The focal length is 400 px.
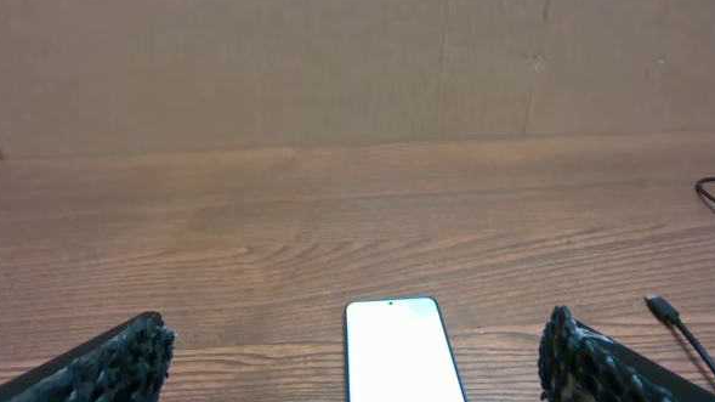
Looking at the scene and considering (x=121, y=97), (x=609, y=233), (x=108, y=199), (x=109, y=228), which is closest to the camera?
(x=609, y=233)

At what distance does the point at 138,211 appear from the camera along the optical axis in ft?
1.547

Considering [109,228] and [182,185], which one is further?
[182,185]

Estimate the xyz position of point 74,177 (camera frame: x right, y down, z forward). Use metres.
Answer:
(-0.397, -0.032, 0.552)

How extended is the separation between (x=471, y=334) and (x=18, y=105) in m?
0.690

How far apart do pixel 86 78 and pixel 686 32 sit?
88.3 cm

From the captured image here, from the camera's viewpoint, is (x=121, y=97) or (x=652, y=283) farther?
(x=121, y=97)

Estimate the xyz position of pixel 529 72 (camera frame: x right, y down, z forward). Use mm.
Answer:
(263, -196, 592)

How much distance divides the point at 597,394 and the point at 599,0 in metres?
0.642

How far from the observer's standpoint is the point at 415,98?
603 millimetres

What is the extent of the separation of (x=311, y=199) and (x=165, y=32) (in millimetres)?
316

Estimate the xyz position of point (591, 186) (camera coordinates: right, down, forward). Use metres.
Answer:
(0.299, -0.019, 0.497)

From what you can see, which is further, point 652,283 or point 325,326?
point 652,283

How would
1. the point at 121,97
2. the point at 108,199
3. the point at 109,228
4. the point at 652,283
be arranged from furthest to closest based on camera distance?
the point at 121,97, the point at 108,199, the point at 109,228, the point at 652,283

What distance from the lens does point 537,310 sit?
32.3 centimetres

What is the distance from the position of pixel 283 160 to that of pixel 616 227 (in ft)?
1.409

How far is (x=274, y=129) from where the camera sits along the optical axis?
61.4cm

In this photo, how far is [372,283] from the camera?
1.170ft

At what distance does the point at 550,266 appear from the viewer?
370mm

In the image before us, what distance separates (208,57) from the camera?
0.557 meters

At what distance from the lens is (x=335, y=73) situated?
0.578 metres

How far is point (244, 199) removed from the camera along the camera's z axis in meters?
0.488

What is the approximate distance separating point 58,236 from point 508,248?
48.0 centimetres
